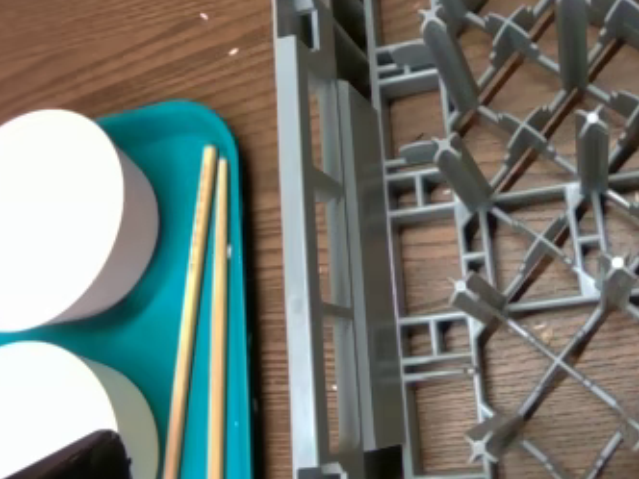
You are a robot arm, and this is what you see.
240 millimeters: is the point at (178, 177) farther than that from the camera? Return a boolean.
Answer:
True
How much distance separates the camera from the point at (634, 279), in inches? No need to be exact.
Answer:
9 inches.
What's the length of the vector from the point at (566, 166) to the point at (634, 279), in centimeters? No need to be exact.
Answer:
Looks like 7 centimeters.
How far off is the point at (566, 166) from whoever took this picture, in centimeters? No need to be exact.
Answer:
28 centimeters, roughly.
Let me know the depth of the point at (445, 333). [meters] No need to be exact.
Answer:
Its depth is about 0.29 meters.
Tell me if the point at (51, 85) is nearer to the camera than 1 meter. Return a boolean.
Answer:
True
